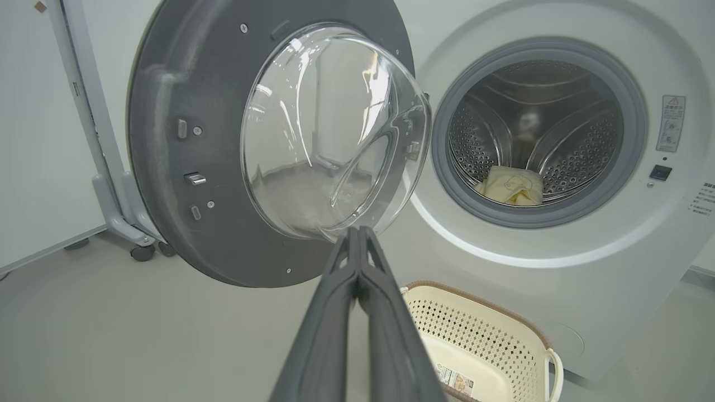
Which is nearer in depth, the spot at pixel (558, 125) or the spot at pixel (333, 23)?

Looking at the spot at pixel (558, 125) and the spot at pixel (333, 23), what sits nearer the lens is the spot at pixel (333, 23).

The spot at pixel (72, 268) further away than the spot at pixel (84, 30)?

Yes

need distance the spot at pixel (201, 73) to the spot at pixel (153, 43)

The spot at pixel (201, 73) and the spot at pixel (153, 43) are 4.0 cm apart.

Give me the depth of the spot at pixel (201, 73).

The spot at pixel (201, 73) lies at roughly 23.5 cm from the camera.

